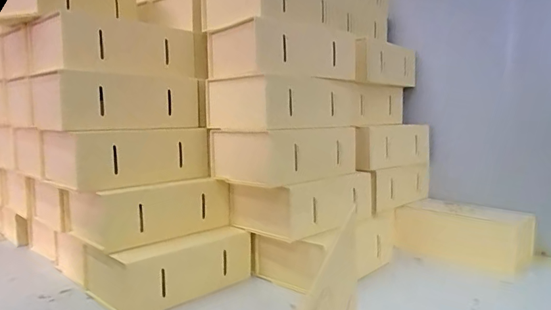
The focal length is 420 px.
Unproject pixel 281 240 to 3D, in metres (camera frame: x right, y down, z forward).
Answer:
(0.007, 0.100, 0.494)

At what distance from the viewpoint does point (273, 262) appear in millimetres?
508

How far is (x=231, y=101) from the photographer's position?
49.0 cm

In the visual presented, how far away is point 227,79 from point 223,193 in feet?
0.46

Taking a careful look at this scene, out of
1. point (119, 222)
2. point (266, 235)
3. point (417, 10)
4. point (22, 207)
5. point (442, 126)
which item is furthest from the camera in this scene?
point (442, 126)

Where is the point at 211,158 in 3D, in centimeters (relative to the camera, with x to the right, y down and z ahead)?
(-7.9, 0.5, 52.6)

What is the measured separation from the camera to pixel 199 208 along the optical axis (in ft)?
1.64

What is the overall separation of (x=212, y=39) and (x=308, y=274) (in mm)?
303

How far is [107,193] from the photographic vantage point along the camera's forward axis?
425 mm

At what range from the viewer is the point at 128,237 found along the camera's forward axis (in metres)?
0.44

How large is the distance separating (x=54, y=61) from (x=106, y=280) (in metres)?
0.23

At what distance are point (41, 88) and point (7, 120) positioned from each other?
144mm

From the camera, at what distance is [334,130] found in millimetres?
536

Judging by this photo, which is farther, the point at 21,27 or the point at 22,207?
the point at 22,207

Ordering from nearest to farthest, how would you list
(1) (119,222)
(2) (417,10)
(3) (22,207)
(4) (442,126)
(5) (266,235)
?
(1) (119,222), (5) (266,235), (3) (22,207), (2) (417,10), (4) (442,126)

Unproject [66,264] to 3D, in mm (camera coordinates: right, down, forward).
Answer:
(-259, 137, 525)

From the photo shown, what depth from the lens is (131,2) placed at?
0.58m

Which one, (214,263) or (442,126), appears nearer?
(214,263)

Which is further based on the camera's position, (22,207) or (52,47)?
(22,207)

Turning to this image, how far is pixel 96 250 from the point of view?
0.45 metres

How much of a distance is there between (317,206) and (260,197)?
0.07 m

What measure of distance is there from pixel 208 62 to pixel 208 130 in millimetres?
87

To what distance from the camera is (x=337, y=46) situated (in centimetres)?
55.0
